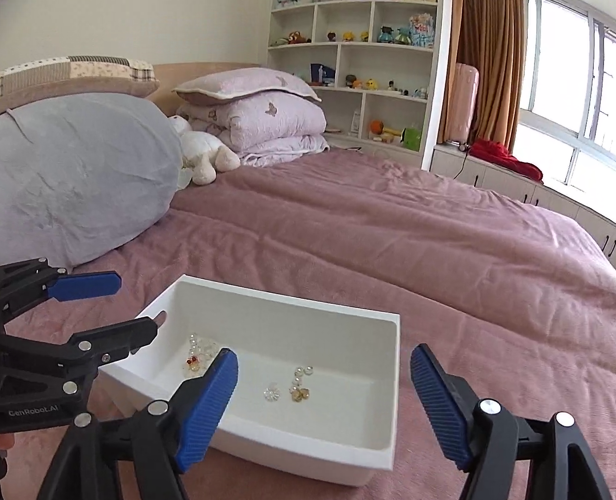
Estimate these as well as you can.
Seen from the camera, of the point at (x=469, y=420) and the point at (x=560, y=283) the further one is the point at (x=560, y=283).
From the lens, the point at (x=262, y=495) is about 8 inches away.
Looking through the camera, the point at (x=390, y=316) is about 12 inches away.
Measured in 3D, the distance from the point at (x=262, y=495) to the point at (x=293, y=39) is 81 inches.
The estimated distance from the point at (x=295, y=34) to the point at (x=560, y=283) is 75 inches.
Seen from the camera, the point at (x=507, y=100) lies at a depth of 57 inches.
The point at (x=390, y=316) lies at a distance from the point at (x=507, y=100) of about 82 inches.
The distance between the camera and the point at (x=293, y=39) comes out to 58 inches.
